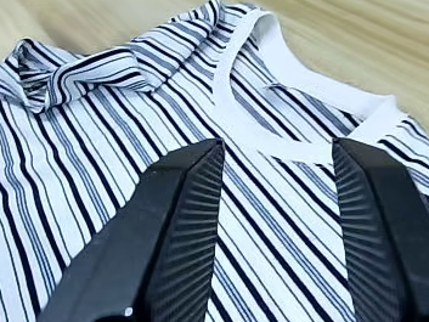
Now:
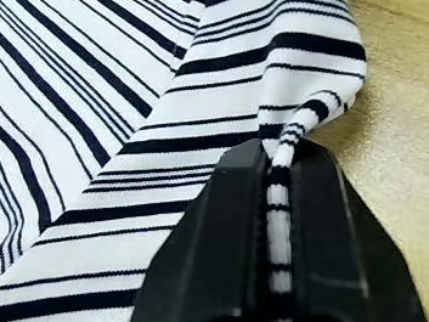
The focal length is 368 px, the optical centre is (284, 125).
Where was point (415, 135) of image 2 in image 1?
out of view
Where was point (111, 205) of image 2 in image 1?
out of view
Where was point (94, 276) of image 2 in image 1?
out of view
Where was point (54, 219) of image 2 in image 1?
out of view
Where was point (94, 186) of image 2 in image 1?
out of view
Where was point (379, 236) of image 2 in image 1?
on the gripper
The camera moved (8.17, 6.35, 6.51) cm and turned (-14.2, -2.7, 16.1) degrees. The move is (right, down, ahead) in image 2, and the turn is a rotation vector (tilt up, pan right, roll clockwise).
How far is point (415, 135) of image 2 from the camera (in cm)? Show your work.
Same point in image 1: out of view, so can't triangulate
Depth by eye ≈ 9.6 cm
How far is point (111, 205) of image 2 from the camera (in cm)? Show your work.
Same point in image 1: out of view, so can't triangulate
Depth by eye ≈ 10.3 cm
